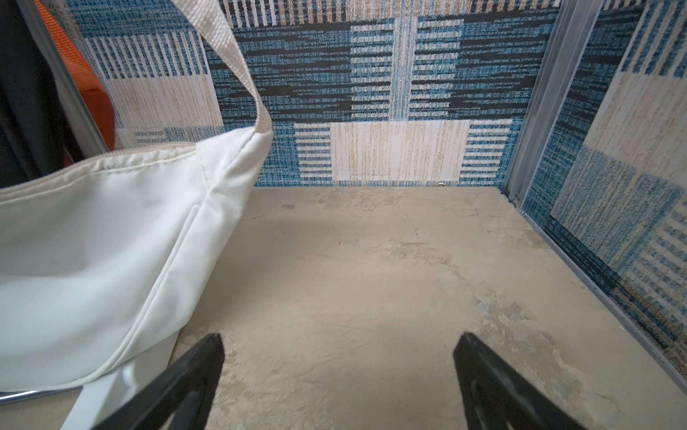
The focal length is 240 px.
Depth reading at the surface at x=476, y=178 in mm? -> about 482 mm
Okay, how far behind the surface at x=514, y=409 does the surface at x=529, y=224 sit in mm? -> about 288 mm
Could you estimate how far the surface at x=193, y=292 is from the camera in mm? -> about 172 mm
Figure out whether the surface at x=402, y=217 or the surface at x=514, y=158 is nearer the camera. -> the surface at x=402, y=217
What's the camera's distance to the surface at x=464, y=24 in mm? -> about 369 mm
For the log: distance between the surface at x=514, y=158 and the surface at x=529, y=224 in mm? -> about 149 mm
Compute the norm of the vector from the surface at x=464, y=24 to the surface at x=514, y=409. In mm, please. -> about 463 mm
